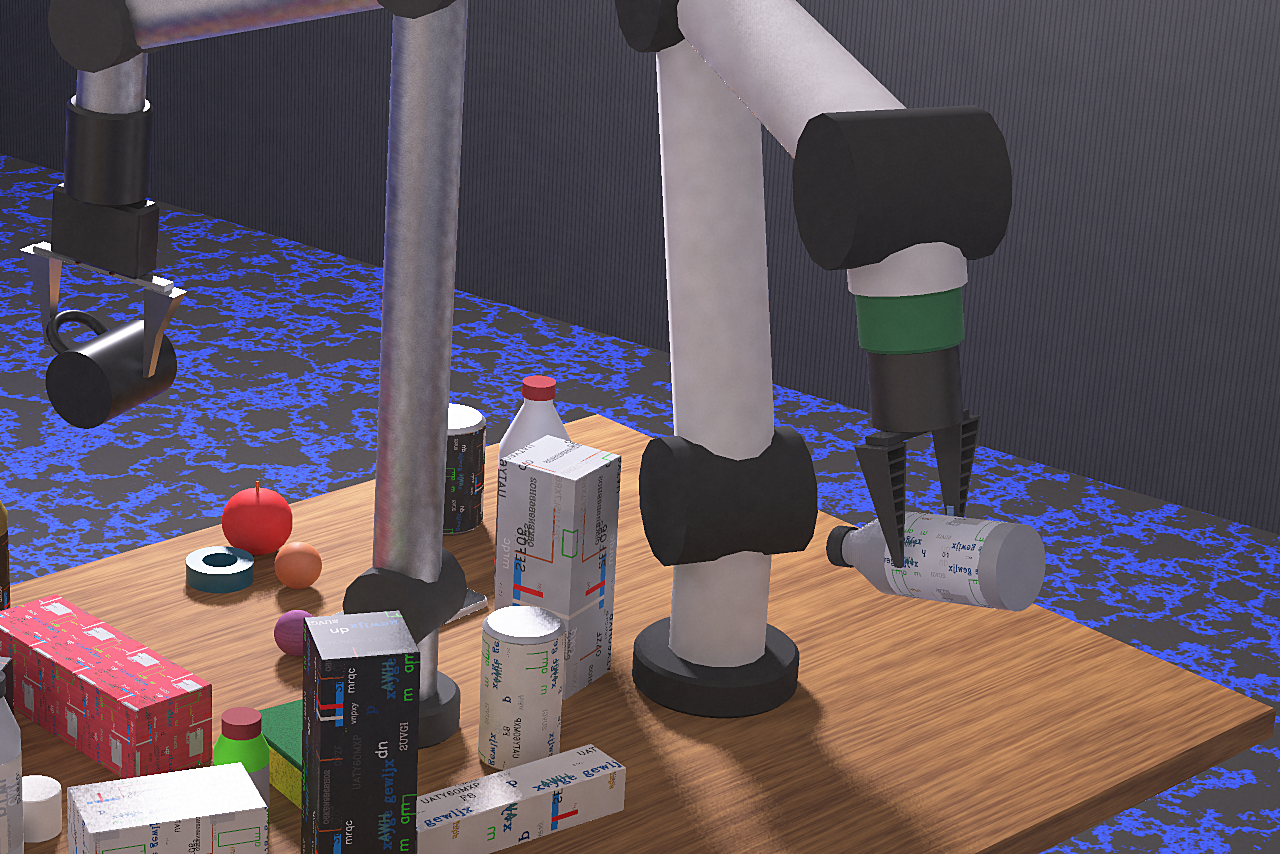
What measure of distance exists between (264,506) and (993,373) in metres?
2.650

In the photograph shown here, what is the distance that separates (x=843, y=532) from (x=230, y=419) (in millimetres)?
3109

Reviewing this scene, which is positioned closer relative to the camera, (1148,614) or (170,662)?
(170,662)

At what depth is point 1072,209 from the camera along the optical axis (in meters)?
4.899

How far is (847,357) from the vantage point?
5.263 meters

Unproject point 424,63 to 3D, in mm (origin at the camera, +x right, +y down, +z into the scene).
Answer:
(-160, -270, 2118)

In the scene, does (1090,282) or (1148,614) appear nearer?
(1148,614)

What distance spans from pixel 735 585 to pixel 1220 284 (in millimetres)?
2576

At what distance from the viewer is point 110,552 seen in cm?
451.5

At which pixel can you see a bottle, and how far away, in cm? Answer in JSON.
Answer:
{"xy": [948, 560], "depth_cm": 200.0}

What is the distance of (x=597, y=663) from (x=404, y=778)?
42.7 centimetres

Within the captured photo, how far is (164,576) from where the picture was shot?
2.600 m

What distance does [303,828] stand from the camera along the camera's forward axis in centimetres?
210.4

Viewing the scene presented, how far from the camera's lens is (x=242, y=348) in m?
5.411

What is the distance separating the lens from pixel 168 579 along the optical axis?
8.511 ft

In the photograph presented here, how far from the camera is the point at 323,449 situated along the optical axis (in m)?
4.961

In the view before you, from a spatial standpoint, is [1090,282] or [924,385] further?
[1090,282]

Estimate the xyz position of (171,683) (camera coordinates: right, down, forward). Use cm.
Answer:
(-37.0, 20.2, 225.4)
